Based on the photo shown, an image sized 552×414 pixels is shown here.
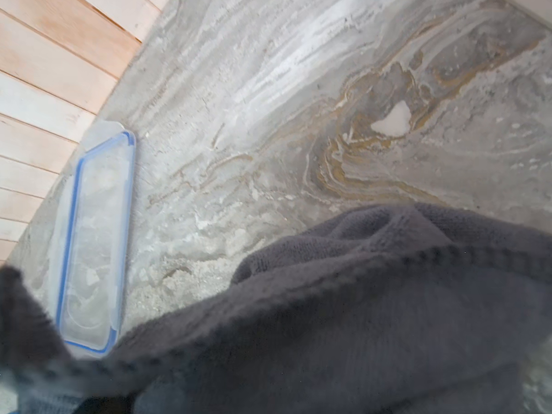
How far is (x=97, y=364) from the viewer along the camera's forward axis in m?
0.068

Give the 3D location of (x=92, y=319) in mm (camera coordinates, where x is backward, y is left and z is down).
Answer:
(-350, 221, 126)

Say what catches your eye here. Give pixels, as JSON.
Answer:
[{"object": "grey cloth", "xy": [351, 316]}]

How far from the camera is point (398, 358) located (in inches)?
3.37

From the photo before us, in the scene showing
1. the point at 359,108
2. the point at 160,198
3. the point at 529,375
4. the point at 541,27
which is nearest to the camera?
the point at 529,375

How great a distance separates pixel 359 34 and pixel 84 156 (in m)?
0.413

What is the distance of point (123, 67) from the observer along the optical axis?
17.36 inches

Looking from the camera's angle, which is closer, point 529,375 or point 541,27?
point 529,375

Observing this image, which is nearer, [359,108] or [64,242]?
[359,108]

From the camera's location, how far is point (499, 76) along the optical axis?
0.161 m

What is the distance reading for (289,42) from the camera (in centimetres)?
24.6

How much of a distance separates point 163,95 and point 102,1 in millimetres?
162

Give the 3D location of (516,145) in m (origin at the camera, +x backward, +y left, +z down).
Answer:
(-0.152, -0.110, -0.027)

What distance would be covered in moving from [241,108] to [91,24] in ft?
0.960

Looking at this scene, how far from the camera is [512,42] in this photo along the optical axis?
0.161 metres

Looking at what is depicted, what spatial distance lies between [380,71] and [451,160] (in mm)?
69

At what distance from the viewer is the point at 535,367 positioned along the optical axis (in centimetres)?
13.5

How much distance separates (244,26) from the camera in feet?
0.923
